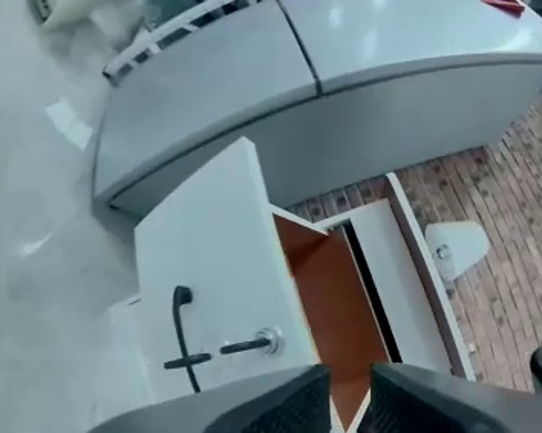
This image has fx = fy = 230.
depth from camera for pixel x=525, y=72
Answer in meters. That's 0.370m.
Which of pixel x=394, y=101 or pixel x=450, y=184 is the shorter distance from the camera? Looks like pixel x=394, y=101.
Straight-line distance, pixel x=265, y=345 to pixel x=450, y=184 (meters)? About 1.069m, straight-line.
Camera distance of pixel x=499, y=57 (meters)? 0.349m.
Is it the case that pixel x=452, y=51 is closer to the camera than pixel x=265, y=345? No
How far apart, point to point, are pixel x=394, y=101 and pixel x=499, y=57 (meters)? 0.320m or so.
